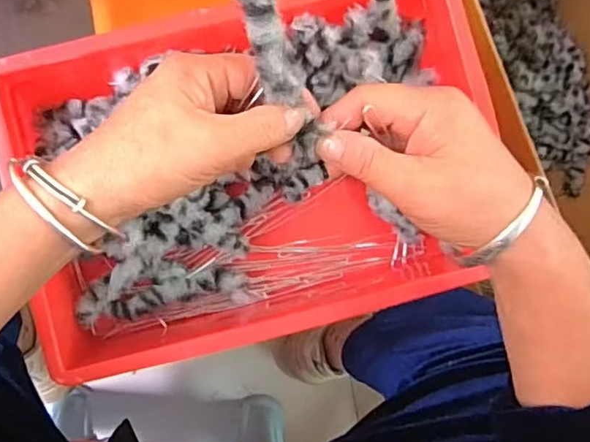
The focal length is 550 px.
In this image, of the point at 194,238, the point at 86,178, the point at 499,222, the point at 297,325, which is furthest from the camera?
the point at 194,238

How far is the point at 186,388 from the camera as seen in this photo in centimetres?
81.4

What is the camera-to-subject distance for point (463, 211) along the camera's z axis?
0.299 m

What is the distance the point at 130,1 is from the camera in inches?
18.10

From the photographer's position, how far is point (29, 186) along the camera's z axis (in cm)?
25.6

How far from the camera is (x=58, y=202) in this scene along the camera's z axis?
0.847 ft

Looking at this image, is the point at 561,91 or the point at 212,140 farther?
the point at 561,91

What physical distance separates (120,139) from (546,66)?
0.750m

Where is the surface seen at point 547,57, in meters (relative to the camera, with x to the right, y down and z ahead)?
(0.350, -0.230, 0.840)

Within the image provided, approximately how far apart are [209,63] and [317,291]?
0.265 meters

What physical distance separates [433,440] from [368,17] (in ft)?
1.091

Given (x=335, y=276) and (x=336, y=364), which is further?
(x=336, y=364)

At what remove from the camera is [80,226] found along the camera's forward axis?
26.6 cm

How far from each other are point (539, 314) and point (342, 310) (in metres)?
0.138

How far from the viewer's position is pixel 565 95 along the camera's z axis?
84.6 cm

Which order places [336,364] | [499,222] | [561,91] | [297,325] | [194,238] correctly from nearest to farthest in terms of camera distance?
[499,222] → [297,325] → [194,238] → [336,364] → [561,91]

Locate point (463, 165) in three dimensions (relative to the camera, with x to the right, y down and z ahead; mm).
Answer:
(84, -28, 295)

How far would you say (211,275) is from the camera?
18.21 inches

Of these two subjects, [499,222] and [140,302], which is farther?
[140,302]

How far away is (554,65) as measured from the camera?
2.761 ft

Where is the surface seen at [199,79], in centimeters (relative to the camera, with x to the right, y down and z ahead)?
(-4.9, -7.2, 28.1)

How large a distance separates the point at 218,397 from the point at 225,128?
0.632m

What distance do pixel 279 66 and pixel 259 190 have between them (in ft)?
0.681
